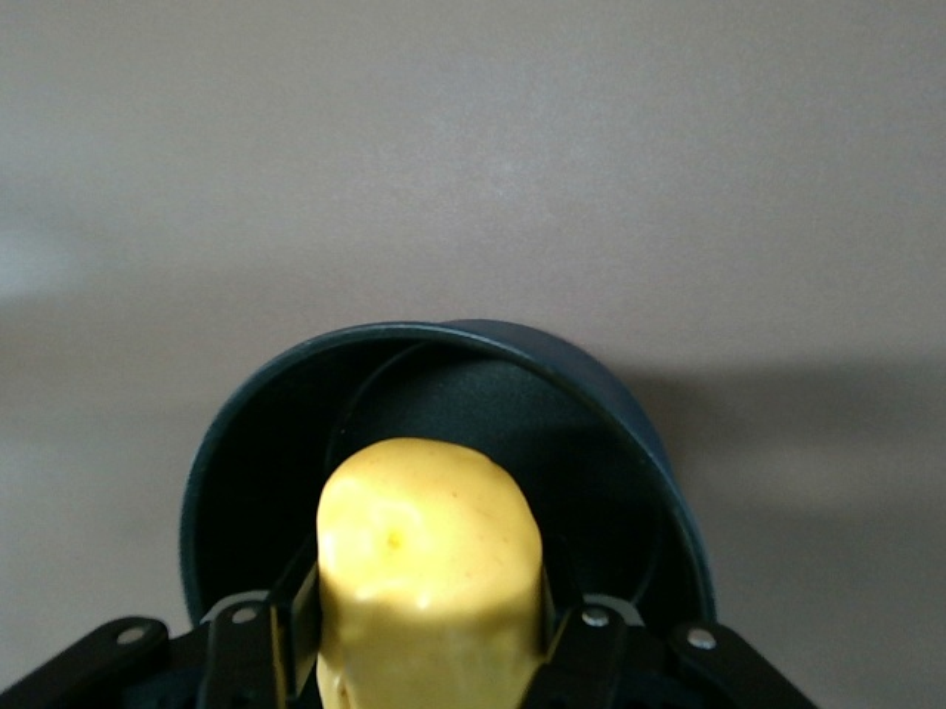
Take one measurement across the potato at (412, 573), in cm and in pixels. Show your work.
Real size ~ 5.2 cm
Edges: (320, 573), (541, 573)
Size in the image = 541 - 320 = 221 px
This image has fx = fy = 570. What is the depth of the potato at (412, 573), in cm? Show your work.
Depth = focal length * real size / size in the image = 570 * 5.2 / 221 = 13.4 cm
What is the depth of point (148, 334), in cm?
29.9
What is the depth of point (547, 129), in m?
0.230
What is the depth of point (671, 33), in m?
0.214
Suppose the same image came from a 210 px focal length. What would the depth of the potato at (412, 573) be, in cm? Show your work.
Depth = focal length * real size / size in the image = 210 * 5.2 / 221 = 4.9 cm
